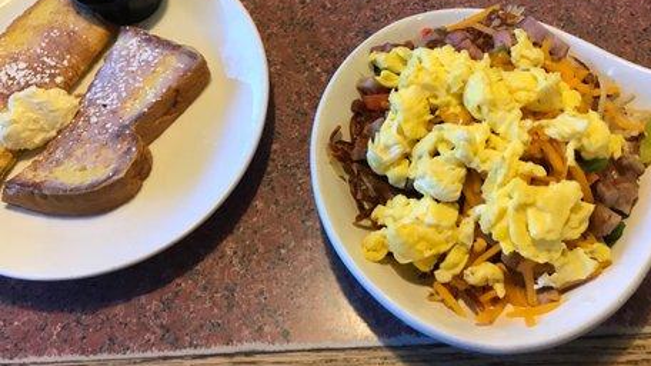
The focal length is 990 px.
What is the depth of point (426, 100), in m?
0.545
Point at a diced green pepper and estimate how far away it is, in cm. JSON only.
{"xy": [650, 142], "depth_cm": 55.4}
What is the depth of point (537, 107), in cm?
54.2
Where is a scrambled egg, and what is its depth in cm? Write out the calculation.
Position in the image: (491, 146)
Endpoints: (400, 49), (563, 286)
Apparent size = √((563 − 400)² + (286 − 49)²) = 288 px
Physical size ≈ 15.4 cm
Distance from the camera = focal length × physical size ÷ apparent size = 990 × 15.4 ÷ 288 = 52.9 cm
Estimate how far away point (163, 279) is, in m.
0.577
